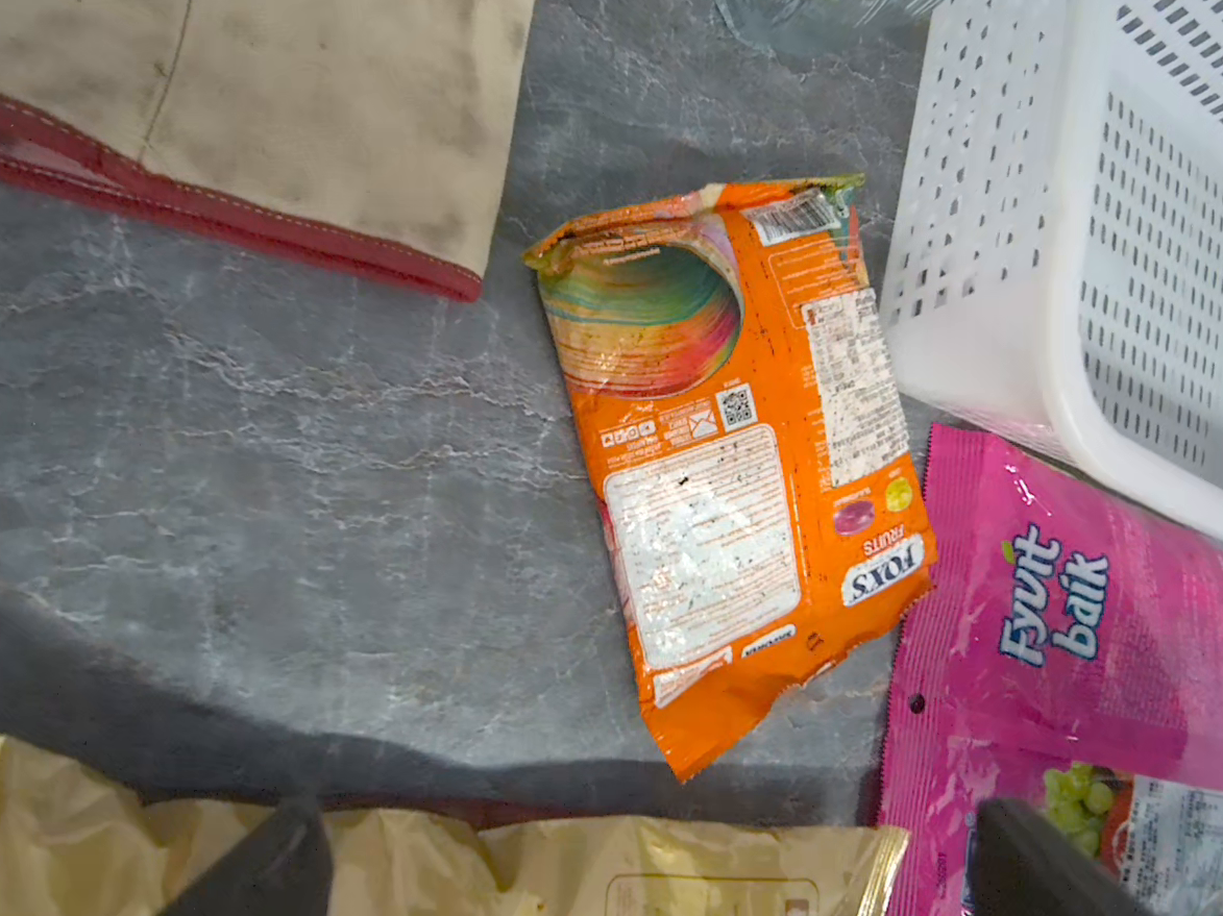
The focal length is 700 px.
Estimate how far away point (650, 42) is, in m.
0.242
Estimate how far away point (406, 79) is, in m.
0.195
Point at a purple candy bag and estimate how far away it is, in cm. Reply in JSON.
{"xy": [1095, 648], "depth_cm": 29.9}
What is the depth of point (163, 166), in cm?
16.8
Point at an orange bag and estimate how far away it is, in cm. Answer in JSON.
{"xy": [706, 297], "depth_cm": 21.8}
